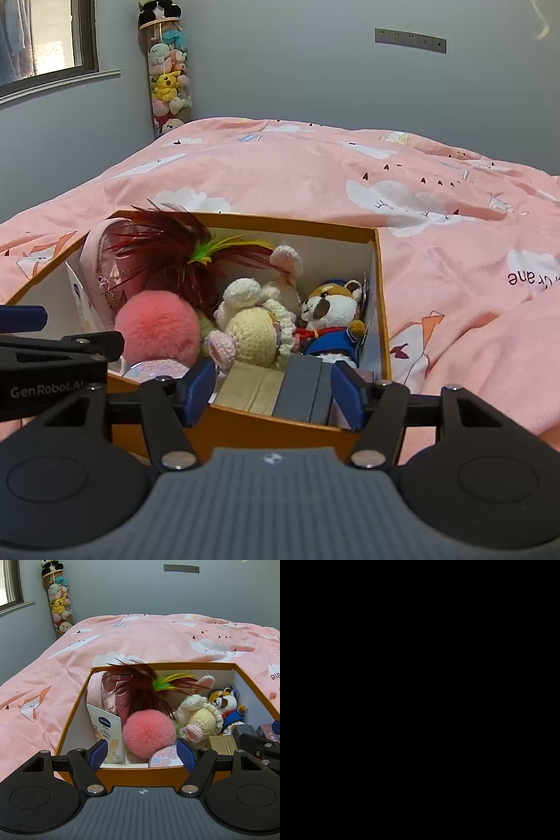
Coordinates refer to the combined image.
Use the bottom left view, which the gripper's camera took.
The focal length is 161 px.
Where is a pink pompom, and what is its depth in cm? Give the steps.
Pixel: (149, 732)
Edges: (136, 712), (158, 750)
Size in the image = sqrt((158 - 136)^2 + (750 - 712)^2) = 44 px
True size: about 6.8 cm
Distance from the camera = focal length * true size / size in the image = 161 * 6.8 / 44 = 24.9 cm
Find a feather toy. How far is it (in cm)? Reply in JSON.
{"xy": [142, 687], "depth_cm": 28.5}
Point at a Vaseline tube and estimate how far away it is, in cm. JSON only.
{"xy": [109, 734], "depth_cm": 22.0}
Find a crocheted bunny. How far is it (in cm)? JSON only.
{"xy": [198, 719], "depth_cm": 24.9}
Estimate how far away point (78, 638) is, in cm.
76.5
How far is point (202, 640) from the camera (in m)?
0.553
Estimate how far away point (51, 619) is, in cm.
156.2
